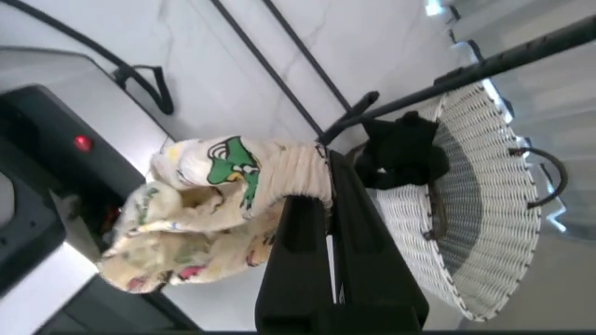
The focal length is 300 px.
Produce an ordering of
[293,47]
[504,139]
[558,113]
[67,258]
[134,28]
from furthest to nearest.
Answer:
[558,113], [293,47], [134,28], [504,139], [67,258]

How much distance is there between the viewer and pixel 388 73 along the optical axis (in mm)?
1131

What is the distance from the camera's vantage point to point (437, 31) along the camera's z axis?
1229 mm

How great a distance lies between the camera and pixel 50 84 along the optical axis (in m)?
0.53

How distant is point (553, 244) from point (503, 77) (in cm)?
71.6

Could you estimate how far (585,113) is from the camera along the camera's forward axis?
107.8 cm

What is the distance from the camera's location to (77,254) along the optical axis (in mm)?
336

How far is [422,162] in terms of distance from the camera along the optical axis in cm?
52.5

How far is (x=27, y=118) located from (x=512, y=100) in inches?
64.11

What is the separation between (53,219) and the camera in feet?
1.15

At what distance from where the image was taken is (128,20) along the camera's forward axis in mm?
810

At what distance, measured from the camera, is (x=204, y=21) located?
0.89 m

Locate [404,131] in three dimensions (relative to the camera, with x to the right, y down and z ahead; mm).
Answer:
(215, -73, 595)

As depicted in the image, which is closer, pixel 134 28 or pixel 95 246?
pixel 95 246

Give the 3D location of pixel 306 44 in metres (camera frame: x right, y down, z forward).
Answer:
(0.037, -0.419, 1.011)

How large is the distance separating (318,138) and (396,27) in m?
0.56

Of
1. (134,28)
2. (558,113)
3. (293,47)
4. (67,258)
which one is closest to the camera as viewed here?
(67,258)

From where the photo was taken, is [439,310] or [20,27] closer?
[20,27]

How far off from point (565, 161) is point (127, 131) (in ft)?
5.40

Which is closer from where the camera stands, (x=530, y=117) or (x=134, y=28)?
(x=134, y=28)

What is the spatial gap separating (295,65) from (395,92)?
409 millimetres

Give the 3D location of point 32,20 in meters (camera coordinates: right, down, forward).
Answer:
(-0.649, -0.365, 0.731)

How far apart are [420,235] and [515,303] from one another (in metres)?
0.86
